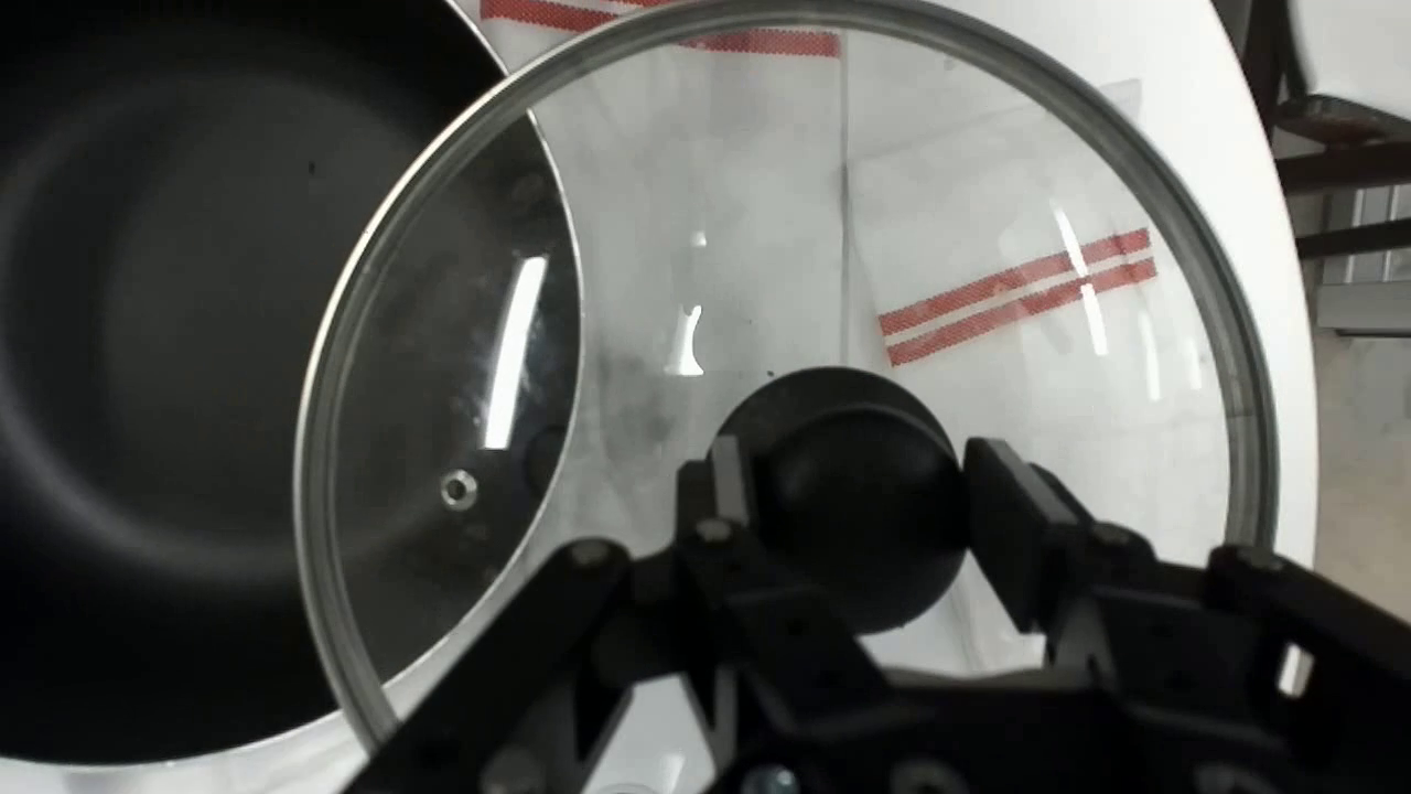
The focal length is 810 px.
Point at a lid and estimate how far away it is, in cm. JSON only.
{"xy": [835, 185], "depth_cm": 35.3}
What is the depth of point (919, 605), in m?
0.161
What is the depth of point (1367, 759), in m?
0.101
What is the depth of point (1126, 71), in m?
0.374
